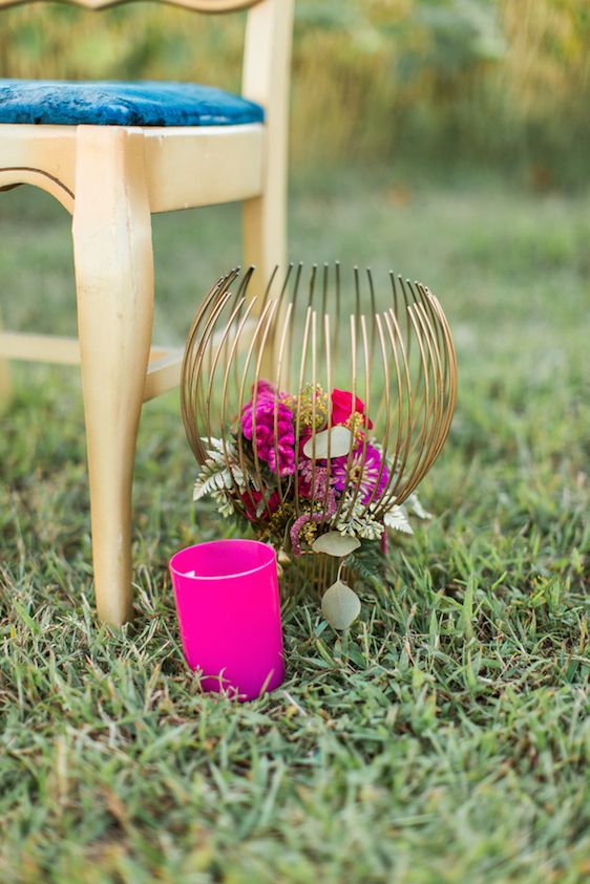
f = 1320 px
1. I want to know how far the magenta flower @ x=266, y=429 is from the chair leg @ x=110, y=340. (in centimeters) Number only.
14.5
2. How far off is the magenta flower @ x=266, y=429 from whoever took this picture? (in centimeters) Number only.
107.8
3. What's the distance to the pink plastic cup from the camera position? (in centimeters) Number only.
102.9
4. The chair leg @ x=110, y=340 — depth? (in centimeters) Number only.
106.1
